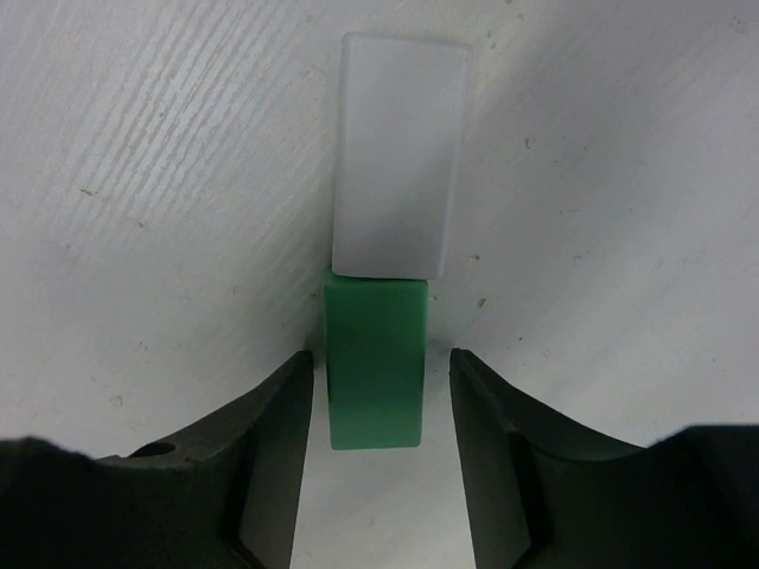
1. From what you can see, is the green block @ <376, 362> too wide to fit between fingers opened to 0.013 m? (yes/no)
Yes
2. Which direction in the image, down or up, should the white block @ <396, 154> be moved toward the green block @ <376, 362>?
Down
